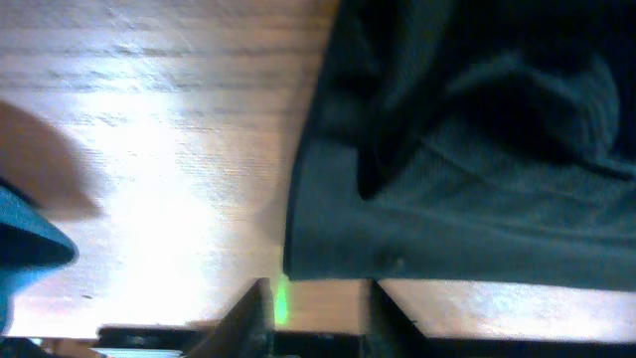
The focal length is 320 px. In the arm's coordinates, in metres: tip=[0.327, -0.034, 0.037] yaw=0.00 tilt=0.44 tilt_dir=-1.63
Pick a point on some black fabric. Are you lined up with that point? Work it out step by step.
Black fabric: at (464, 183)
Spot straight below the gripper: (321, 177)
Gap right in the picture ≈ 0.052 m
Gap up in the picture ≈ 0.005 m
Picture right, in the arm's axes = (cos(yaw), sin(yaw)) = (cos(0.00), sin(0.00)) = (1.000, 0.000)
Picture up, in the arm's axes = (-sin(yaw), cos(yaw)) = (0.000, 1.000)
Move = gap right × picture right + gap up × picture up = 0.052 × (1.000, 0.000) + 0.005 × (0.000, 1.000) = (0.052, 0.005) m
New position = tip + move = (0.327, -0.034) + (0.052, 0.005) = (0.379, -0.029) m
Length of the move = √(0.052² + 0.005²) = 0.052 m
Lined up (within 0.02 m)? 0.052 ≥ 0.02, so no
